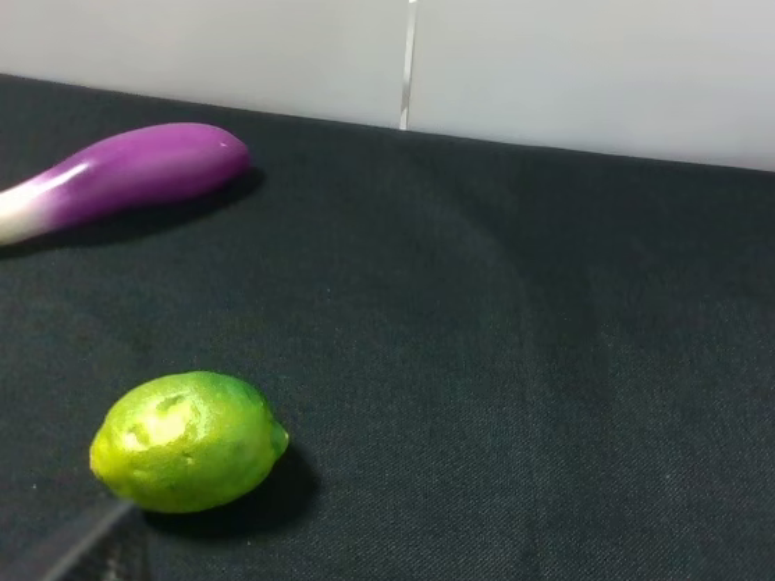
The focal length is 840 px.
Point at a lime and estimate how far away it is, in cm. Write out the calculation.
Position in the image: (187, 442)
Edges: (145, 383), (224, 505)
Size in the image = √((224 - 145)² + (505 - 383)²) = 145 px
True size ≈ 6.0 cm
Depth = focal length × true size / size in the image = 840 × 6.0 / 145 = 34.8 cm
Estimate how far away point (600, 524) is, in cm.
38.4
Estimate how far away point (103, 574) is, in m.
0.099
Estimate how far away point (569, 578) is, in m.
0.364
